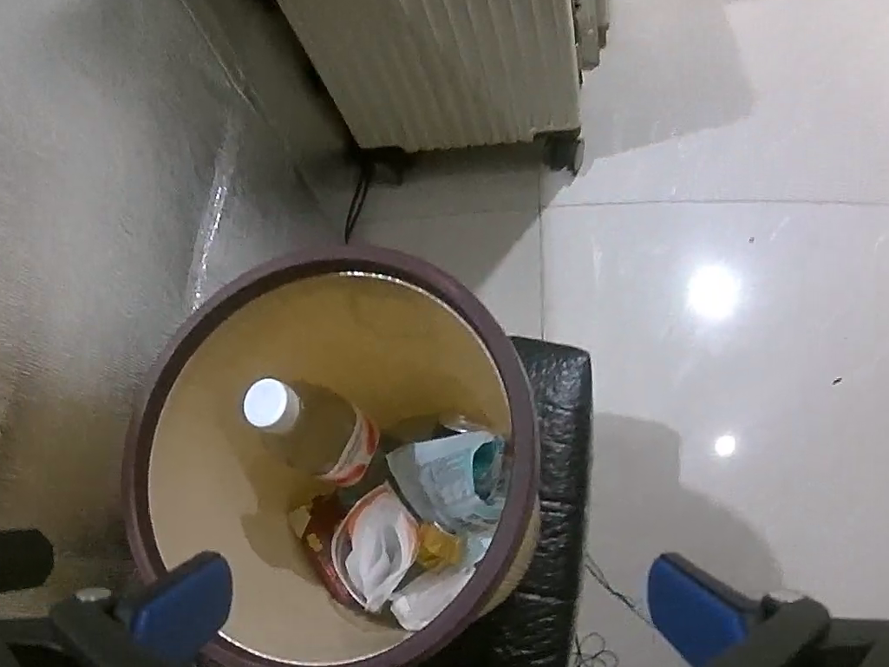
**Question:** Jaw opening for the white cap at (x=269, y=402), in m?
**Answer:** It's about 0.037 metres across.

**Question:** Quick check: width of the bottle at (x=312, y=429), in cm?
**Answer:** 5.8 centimetres wide.

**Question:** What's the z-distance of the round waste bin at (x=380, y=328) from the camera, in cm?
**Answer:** Its depth is about 42.1 centimetres.

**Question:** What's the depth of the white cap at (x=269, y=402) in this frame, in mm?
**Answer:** Estimated at 386 millimetres.

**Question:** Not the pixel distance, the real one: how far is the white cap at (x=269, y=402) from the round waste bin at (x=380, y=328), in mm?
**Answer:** roughly 89 millimetres

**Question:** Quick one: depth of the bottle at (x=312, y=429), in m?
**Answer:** Looks like 0.414 metres.

